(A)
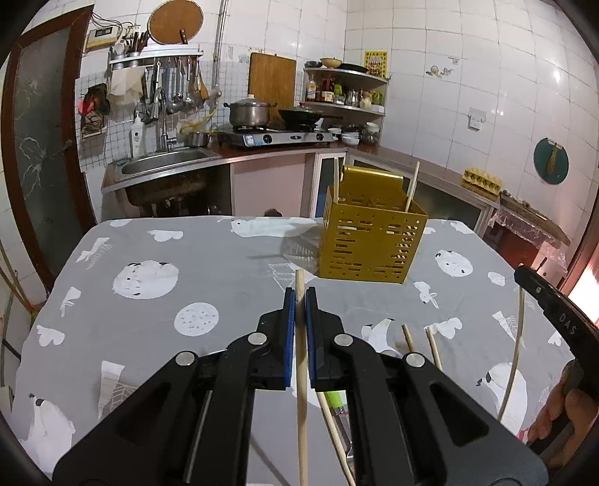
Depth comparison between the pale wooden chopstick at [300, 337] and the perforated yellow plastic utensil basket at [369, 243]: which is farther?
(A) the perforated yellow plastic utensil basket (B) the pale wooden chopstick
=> (A)
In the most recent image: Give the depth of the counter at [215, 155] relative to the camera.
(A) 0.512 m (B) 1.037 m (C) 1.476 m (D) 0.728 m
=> (B)
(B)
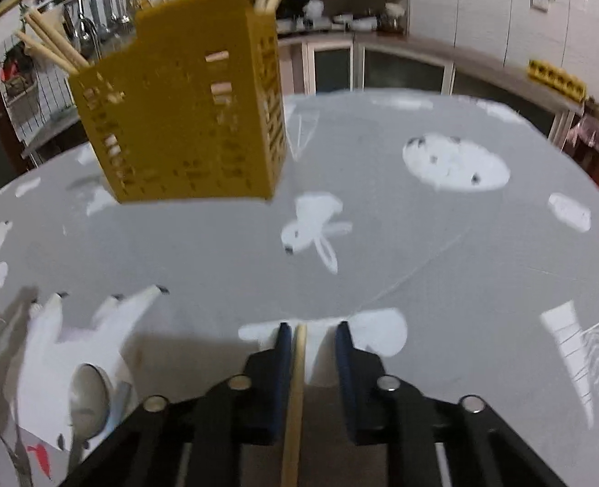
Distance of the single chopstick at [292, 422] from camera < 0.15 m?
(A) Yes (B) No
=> (A)
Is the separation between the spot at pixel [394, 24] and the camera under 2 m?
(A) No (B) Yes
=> (B)
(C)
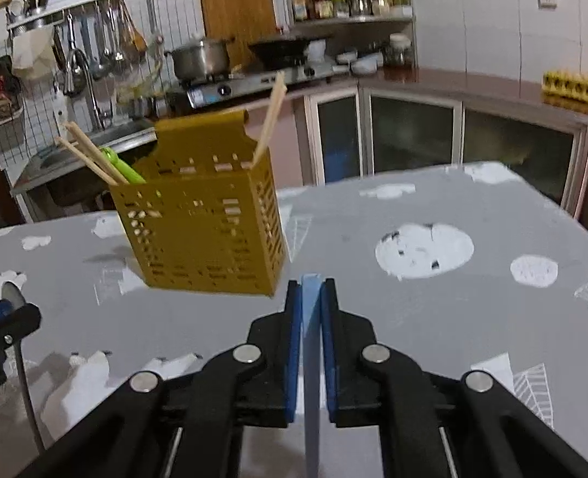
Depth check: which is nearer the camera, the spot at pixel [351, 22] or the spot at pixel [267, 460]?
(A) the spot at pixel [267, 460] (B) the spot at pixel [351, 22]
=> (A)
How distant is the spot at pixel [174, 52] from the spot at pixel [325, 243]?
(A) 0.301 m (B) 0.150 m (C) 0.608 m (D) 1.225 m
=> (D)
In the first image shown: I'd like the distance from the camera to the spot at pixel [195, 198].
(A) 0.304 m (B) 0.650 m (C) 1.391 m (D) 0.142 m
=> (C)
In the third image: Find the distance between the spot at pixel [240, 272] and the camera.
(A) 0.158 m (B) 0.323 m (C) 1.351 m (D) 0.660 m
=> (B)
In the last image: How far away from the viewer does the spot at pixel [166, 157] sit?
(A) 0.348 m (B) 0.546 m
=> (A)
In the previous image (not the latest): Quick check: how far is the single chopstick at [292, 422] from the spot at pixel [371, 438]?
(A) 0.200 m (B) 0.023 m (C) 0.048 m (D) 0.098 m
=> (C)
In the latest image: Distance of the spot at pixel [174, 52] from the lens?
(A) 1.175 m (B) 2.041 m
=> (A)
